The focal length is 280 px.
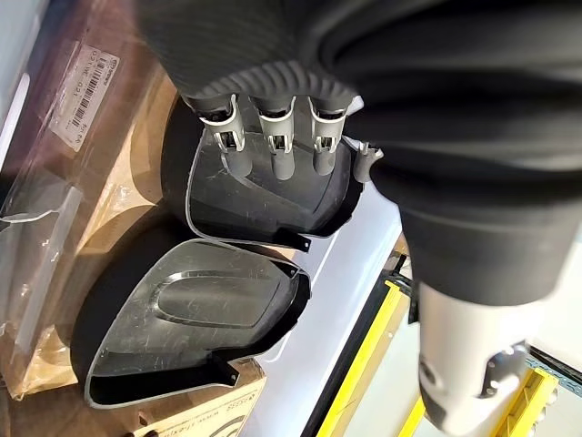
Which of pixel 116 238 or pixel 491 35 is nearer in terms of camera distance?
pixel 491 35

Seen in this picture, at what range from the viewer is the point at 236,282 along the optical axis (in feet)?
1.190

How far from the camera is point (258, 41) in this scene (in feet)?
0.218

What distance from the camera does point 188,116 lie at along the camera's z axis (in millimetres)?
211

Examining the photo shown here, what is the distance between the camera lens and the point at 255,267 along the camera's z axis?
37.6cm

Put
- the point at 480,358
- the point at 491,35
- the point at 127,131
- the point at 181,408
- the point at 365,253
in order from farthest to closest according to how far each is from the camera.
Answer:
1. the point at 365,253
2. the point at 181,408
3. the point at 127,131
4. the point at 480,358
5. the point at 491,35

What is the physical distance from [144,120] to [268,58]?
19.4cm

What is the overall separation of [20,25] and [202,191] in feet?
0.569

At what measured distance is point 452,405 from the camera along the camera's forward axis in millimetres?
71

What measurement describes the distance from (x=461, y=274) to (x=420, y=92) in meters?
0.036

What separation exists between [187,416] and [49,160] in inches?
11.64

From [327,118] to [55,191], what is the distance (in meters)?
0.248

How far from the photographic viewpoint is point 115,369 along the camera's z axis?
26.9 cm

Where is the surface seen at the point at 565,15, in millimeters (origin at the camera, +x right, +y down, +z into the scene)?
(35, -29, 36)

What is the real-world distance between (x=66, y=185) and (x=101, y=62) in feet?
0.362

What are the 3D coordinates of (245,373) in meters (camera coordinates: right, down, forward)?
(-0.071, 0.191, 0.394)

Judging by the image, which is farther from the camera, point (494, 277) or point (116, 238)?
point (116, 238)

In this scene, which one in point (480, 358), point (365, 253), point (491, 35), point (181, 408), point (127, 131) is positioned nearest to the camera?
point (491, 35)

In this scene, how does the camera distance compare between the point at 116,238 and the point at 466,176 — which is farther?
the point at 116,238

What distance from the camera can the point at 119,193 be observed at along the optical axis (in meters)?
0.230

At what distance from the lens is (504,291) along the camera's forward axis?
0.179ft

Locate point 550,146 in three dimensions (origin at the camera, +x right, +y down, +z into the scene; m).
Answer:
(0.038, -0.013, 0.043)

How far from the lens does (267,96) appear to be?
3.51 inches
